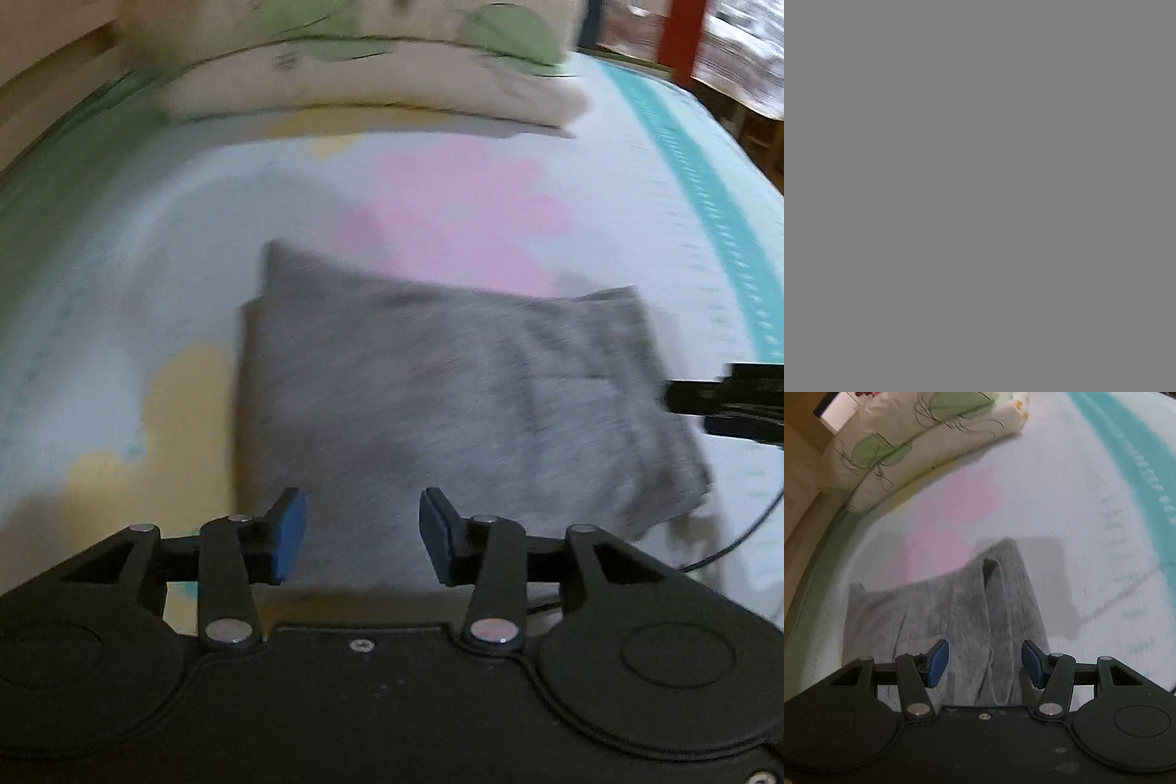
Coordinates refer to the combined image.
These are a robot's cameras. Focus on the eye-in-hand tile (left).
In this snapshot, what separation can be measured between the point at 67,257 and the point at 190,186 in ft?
0.55

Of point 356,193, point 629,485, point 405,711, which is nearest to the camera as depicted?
point 405,711

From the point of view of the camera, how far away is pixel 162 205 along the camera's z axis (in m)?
0.44

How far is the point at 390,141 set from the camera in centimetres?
48.2

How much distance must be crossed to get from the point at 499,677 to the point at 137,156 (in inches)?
27.44

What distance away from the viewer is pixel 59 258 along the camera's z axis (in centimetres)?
40.3

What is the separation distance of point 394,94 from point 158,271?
15.19 inches

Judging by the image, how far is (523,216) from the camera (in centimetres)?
41.1

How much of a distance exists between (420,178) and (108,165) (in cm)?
45.6

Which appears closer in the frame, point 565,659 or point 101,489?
point 565,659

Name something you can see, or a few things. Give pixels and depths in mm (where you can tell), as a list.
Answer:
- grey pants (455,398)
- floral pillow (359,72): 490 mm
- sheet (57,290): 376 mm

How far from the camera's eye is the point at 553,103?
0.48m

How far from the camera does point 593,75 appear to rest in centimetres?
66.2

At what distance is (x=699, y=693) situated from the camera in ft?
0.13

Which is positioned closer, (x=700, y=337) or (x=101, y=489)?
(x=101, y=489)

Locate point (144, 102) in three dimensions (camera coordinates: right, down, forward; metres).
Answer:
(-0.453, -0.552, 0.627)

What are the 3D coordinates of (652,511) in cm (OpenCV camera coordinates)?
(16.5, 7.3, 24.2)

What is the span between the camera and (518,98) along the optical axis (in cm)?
48.5
